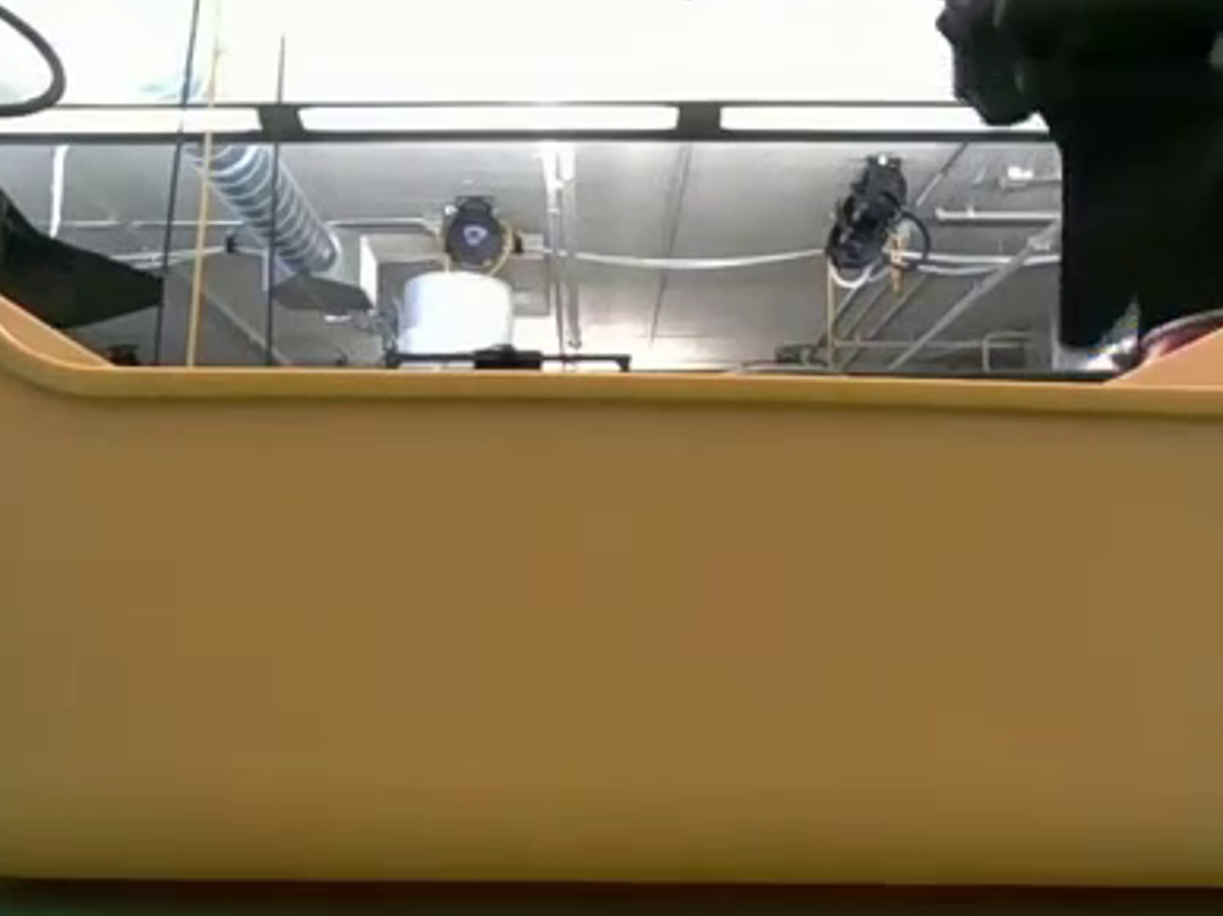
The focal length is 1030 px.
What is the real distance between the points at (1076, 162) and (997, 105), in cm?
9.6
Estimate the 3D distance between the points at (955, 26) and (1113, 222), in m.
0.101
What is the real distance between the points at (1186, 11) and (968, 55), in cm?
11.4
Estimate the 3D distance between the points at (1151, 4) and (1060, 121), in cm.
4.7
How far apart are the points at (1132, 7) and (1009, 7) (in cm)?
3.1
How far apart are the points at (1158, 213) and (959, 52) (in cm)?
10.8
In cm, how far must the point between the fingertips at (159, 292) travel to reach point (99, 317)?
3.0
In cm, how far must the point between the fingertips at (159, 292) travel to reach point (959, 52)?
36.3
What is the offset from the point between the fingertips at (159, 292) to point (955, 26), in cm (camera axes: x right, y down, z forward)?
32.8, -5.7, -14.7
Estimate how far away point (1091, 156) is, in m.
0.296
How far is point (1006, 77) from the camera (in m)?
0.358
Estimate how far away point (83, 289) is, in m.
0.467
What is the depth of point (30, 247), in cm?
45.7
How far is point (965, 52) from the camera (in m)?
0.352
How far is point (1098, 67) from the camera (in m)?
0.276
